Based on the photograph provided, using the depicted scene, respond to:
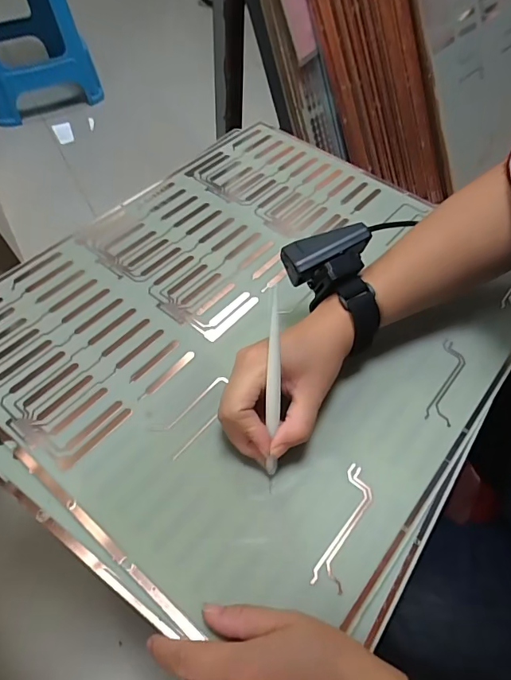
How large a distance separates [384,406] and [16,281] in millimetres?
369

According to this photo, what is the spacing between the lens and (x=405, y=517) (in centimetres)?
31.6

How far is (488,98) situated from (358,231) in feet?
1.932

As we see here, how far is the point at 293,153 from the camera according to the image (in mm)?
589

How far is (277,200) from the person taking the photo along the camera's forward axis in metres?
0.529

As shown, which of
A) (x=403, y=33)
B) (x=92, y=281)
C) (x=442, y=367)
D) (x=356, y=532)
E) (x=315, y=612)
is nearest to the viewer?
(x=315, y=612)

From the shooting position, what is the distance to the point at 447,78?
0.687m

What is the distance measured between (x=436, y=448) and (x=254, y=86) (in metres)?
0.937

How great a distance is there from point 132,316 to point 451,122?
616 mm

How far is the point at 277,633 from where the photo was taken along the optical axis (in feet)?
0.831

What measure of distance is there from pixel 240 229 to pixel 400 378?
24.1cm

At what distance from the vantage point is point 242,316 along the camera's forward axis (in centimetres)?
42.8

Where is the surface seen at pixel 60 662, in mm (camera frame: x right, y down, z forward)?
(-271, 451, 619)

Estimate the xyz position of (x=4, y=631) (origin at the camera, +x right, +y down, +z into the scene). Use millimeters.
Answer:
(-345, 403, 616)

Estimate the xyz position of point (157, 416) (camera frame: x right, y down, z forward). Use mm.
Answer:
(-80, 63, 365)

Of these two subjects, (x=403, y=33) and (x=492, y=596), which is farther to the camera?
(x=403, y=33)

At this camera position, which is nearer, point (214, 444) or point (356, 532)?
point (356, 532)

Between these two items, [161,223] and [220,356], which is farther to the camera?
[161,223]

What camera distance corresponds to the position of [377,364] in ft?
1.279

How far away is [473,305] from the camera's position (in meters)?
0.445

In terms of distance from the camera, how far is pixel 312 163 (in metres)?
0.577

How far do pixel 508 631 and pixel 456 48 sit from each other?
2.478ft

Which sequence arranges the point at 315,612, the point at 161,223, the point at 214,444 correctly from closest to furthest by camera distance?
the point at 315,612, the point at 214,444, the point at 161,223
